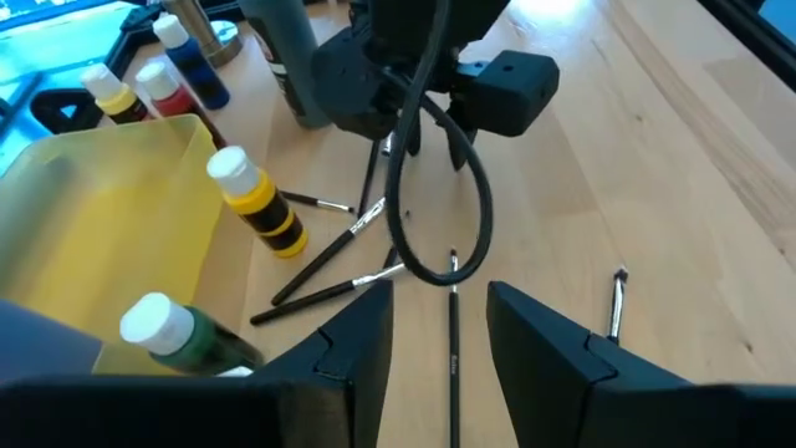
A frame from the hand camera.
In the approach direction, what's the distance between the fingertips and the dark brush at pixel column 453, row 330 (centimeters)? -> approx. 13.2 centimeters
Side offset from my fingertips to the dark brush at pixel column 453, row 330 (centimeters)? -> right: 2.4 centimeters
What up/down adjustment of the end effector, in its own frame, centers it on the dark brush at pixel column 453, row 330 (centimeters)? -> down: 10.0 centimeters
